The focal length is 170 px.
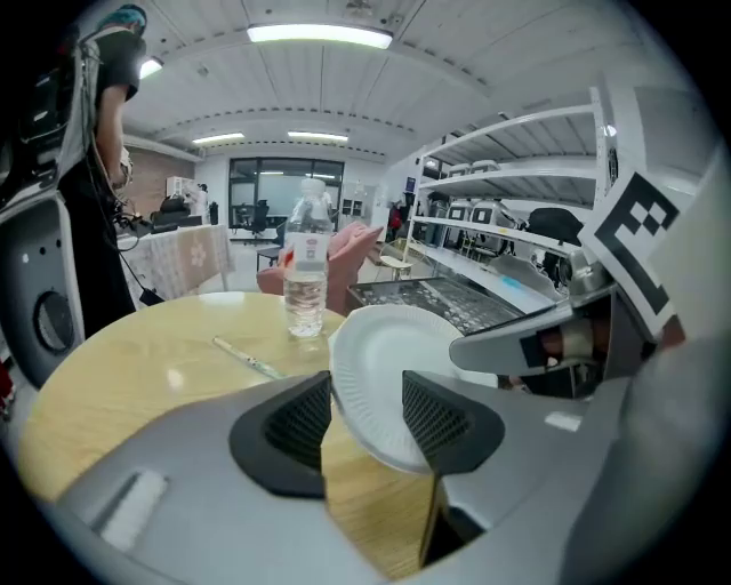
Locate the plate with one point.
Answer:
(377, 383)

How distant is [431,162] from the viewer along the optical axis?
5136 mm

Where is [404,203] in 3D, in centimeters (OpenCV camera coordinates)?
(134.7, -299.8, 552.6)

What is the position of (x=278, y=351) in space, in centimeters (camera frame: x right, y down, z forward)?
(-13.0, 8.9, 23.5)

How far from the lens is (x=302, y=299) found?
10.24 inches

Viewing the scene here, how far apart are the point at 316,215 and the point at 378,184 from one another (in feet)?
19.719

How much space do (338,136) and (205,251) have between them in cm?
381.1

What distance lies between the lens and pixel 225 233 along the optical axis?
4.566ft

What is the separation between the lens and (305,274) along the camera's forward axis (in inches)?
9.70

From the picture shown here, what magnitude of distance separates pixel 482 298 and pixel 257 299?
0.884m

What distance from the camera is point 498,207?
3.970 feet

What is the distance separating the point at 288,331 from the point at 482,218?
1766 mm

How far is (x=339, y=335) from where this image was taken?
0.114 meters

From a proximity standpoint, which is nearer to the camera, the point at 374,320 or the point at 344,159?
the point at 374,320

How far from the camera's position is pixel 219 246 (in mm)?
1332

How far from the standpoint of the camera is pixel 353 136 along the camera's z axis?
3.511 metres

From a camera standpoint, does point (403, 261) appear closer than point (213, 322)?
No

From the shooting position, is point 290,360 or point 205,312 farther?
point 205,312
